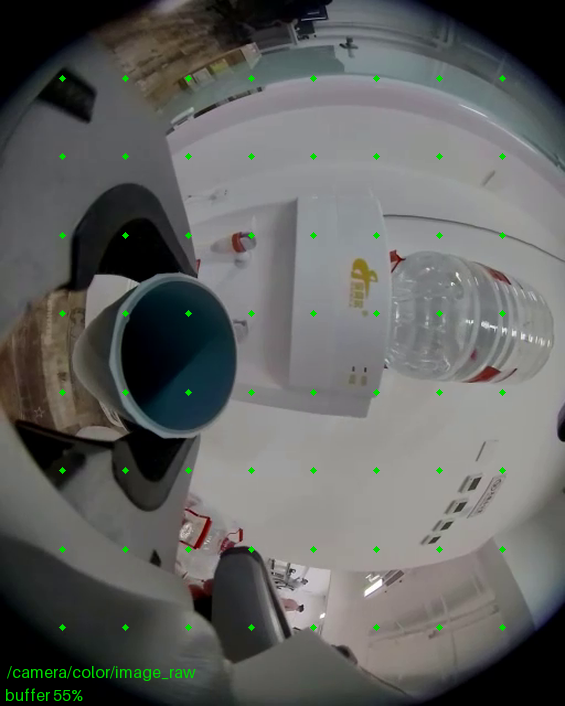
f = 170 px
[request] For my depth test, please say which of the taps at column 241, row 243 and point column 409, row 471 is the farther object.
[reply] Point column 409, row 471
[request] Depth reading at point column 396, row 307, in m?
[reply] About 0.225 m
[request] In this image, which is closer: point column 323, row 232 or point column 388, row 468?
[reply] Point column 323, row 232
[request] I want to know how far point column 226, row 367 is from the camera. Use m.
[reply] About 0.098 m
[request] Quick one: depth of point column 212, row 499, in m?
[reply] About 0.669 m
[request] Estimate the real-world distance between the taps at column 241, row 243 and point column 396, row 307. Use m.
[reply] About 0.244 m
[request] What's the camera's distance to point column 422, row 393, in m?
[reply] About 0.395 m
